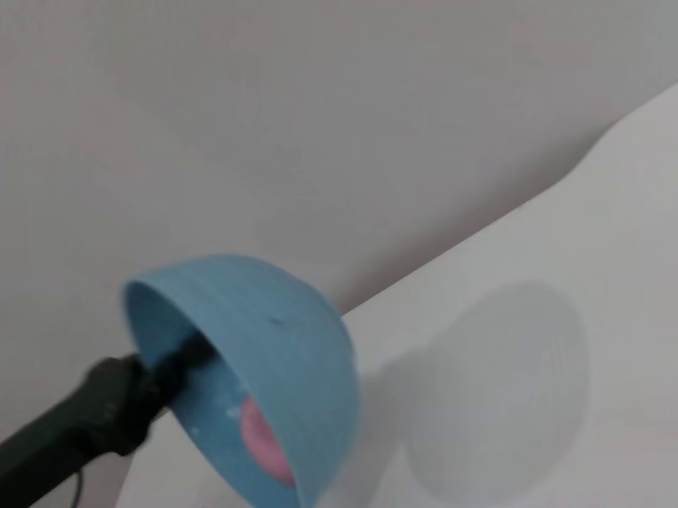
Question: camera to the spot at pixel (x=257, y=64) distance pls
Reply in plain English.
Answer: The distance from the camera to the spot at pixel (x=257, y=64) is 44.0 centimeters.

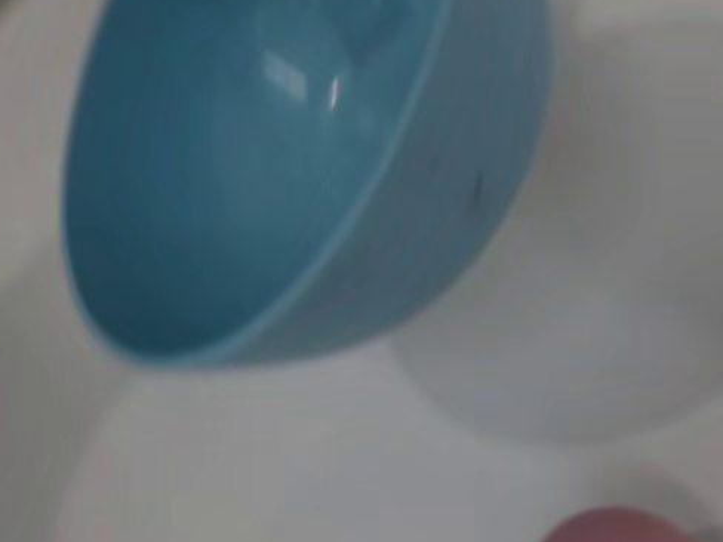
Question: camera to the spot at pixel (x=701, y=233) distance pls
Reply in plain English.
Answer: The distance from the camera to the spot at pixel (x=701, y=233) is 26.3 centimeters.

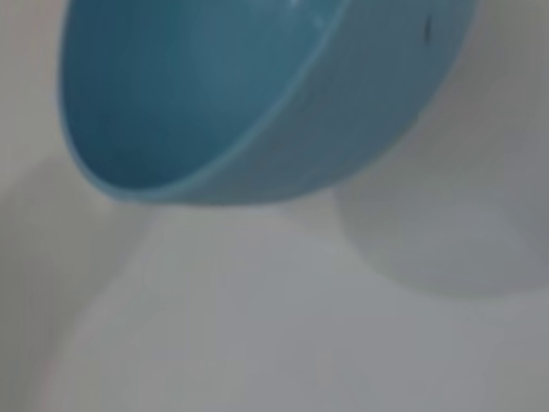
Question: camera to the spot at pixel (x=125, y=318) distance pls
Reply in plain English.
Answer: The distance from the camera to the spot at pixel (x=125, y=318) is 35.6 centimeters.

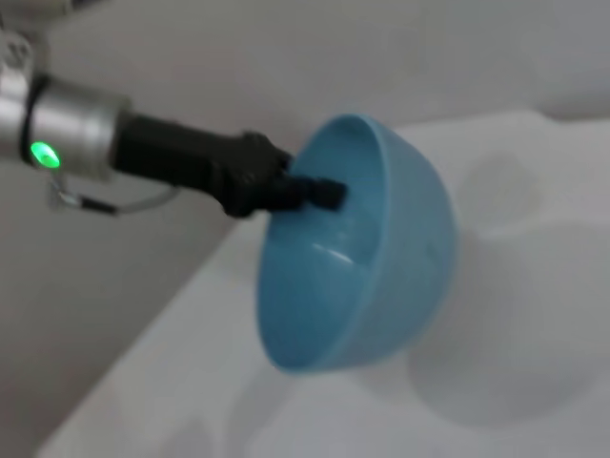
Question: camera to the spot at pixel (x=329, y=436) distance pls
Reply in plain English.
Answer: The distance from the camera to the spot at pixel (x=329, y=436) is 38.4 centimeters.

